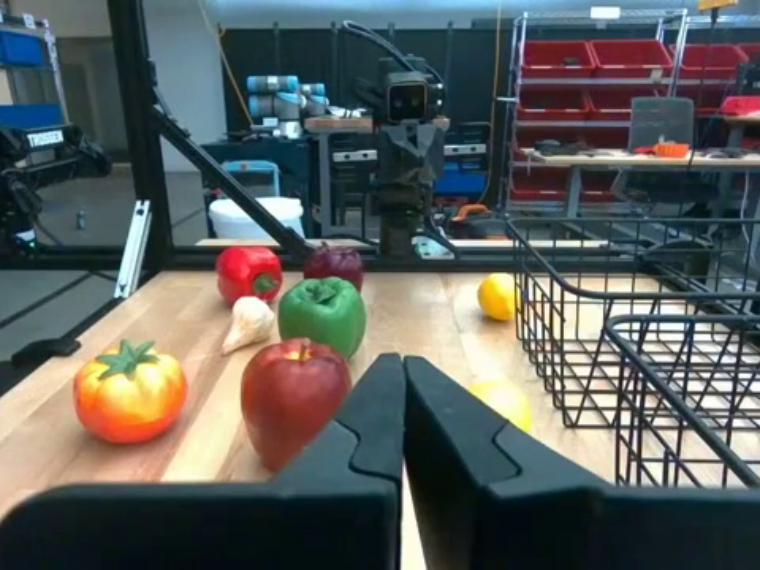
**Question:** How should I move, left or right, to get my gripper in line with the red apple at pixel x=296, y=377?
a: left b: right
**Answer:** a: left

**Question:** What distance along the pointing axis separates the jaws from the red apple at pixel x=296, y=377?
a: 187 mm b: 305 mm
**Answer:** a: 187 mm

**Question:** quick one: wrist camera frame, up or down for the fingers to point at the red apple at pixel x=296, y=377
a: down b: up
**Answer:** a: down

